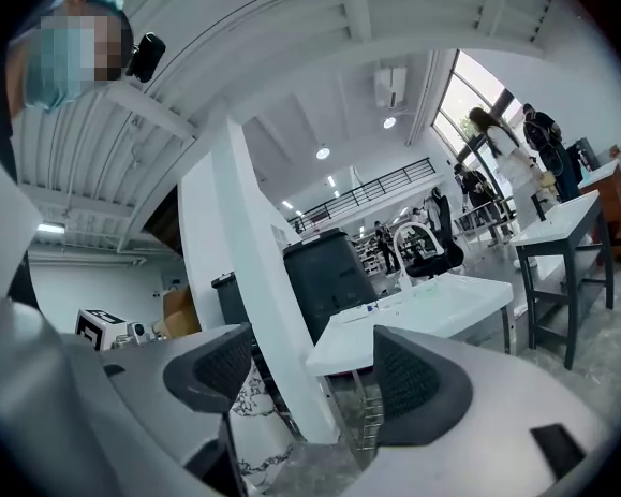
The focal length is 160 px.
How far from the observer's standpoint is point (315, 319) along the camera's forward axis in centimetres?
106.3

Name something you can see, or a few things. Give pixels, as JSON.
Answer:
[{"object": "sink", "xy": [433, 304]}]

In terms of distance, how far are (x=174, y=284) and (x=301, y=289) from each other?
3657 millimetres

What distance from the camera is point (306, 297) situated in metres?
1.107

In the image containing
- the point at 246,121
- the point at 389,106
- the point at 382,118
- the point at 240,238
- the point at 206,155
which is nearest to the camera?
the point at 240,238

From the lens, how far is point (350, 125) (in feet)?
16.400

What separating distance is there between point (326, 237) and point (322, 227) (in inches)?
195.45

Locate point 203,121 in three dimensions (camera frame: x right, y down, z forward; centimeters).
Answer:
(-107.1, -127.0, 118.4)

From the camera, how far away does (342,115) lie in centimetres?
454.2

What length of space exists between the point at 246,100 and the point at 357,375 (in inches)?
85.83

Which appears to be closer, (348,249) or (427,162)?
(348,249)

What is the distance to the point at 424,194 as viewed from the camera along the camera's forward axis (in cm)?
552.1

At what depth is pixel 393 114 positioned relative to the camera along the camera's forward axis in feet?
14.859

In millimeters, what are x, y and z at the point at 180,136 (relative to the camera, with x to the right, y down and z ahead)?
(-1248, -1076, 1110)

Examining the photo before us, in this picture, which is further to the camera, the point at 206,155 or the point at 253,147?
the point at 253,147

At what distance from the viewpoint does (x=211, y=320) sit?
127.4 cm

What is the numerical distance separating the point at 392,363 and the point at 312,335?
44.07 inches

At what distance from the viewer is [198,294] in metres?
1.301
